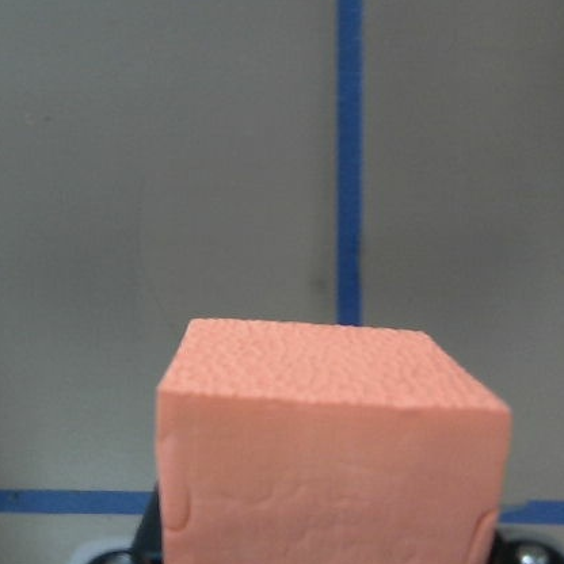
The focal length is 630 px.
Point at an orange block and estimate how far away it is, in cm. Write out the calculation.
Pixel: (332, 456)
Edge pixels: (157, 456), (506, 456)
Size in the image = 506 − 157 = 349 px
Physical size ≈ 5.8 cm
Depth = focal length × physical size ÷ size in the image = 630 × 5.8 ÷ 349 = 10.5 cm
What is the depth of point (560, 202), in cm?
24.2
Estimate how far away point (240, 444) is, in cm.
10.3
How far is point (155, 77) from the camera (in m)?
0.248
